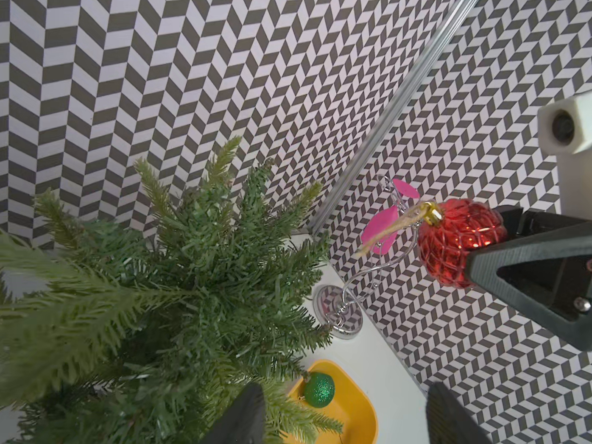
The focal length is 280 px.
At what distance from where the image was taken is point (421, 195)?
2.361ft

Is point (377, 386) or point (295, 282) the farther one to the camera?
point (377, 386)

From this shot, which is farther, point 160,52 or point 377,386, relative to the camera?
point 377,386

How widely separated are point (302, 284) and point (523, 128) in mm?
661

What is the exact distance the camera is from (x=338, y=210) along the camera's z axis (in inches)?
35.36

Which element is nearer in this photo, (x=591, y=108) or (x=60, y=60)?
(x=591, y=108)

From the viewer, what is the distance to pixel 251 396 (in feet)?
0.273

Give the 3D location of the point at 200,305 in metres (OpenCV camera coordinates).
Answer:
(-0.054, 0.047, 0.173)

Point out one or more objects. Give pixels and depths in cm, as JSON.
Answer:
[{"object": "gold cap", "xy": [431, 213], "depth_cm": 16.9}]

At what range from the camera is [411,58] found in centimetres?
66.3

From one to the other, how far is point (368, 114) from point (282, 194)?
0.979 ft

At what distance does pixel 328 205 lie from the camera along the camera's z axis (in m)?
0.901

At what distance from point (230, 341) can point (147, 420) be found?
8.1 cm

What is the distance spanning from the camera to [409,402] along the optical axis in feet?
2.184

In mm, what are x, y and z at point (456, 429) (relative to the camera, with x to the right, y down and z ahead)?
(39, 47, 64)

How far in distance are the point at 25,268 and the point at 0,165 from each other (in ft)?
1.157

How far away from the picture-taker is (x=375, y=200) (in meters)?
0.810

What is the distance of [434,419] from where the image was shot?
7.6 centimetres
